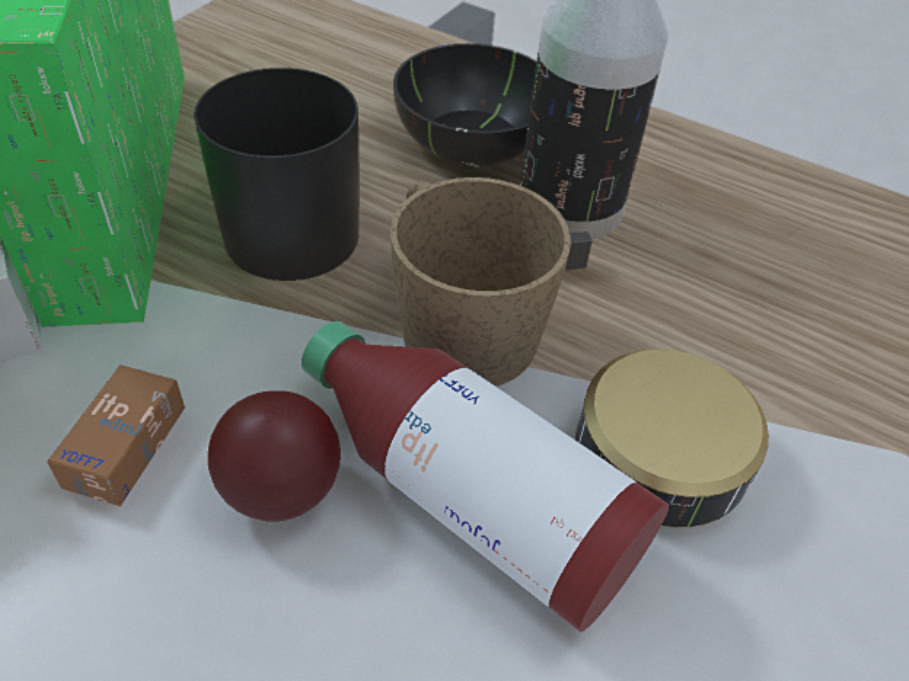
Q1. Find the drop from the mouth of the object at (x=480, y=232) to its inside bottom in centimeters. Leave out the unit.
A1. 7.2

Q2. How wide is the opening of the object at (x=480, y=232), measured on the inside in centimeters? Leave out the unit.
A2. 8.1

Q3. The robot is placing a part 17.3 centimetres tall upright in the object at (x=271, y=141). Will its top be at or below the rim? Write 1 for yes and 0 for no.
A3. 0

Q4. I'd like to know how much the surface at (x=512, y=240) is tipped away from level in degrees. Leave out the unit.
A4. 85

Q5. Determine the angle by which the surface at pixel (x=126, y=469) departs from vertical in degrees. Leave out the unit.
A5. 1

